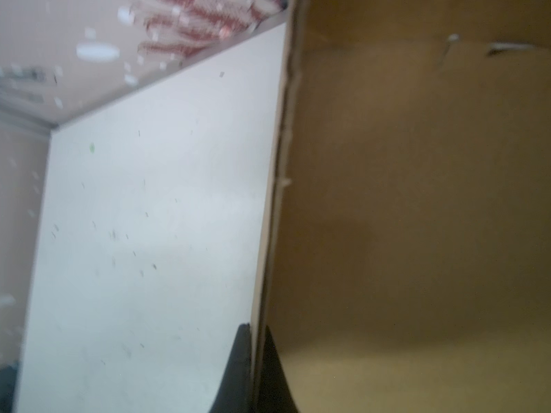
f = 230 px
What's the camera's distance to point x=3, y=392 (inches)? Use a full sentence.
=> Seen from the camera, point x=3, y=392 lies at a depth of 15.5 inches.
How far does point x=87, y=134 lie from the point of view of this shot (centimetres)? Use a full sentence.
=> Relative to the camera, point x=87, y=134 sits at a depth of 39.2 centimetres.
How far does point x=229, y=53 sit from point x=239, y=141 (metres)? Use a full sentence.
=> In the real scene, point x=239, y=141 and point x=229, y=53 are separated by 0.116 metres, point to point.
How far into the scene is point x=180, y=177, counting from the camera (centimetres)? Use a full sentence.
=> The camera sees point x=180, y=177 at a depth of 29.7 centimetres.
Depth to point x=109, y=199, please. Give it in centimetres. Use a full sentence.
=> Point x=109, y=199 lies at roughly 34.5 centimetres from the camera.
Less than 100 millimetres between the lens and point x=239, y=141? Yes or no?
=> No.
